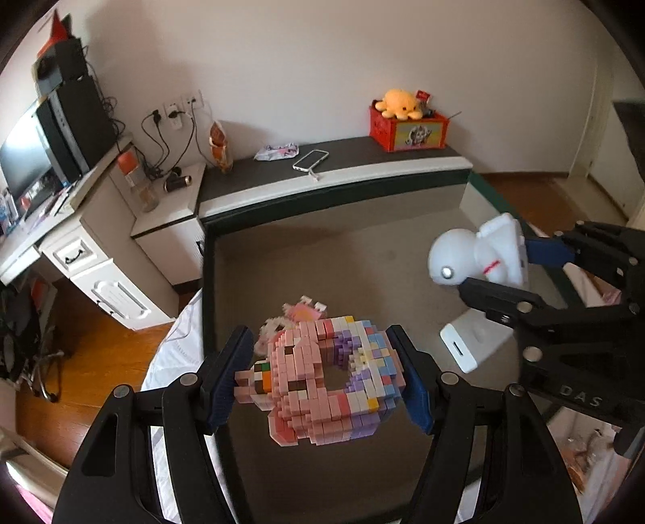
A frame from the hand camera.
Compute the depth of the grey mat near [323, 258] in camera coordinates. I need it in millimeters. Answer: 227 mm
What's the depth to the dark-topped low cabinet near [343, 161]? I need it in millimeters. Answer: 927 mm
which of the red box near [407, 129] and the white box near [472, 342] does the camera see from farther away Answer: the red box
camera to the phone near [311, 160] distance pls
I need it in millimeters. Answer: 940 mm
